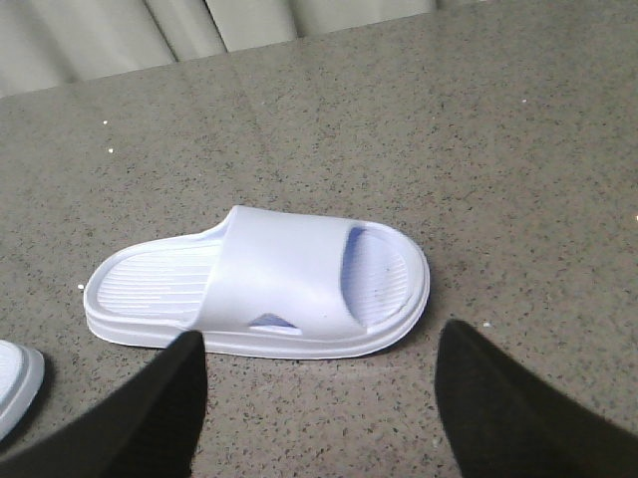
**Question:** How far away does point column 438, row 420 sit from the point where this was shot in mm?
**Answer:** About 249 millimeters

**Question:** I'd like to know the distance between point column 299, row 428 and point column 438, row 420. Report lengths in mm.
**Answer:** About 74 millimeters

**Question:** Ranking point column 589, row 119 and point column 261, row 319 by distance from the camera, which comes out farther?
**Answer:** Point column 589, row 119

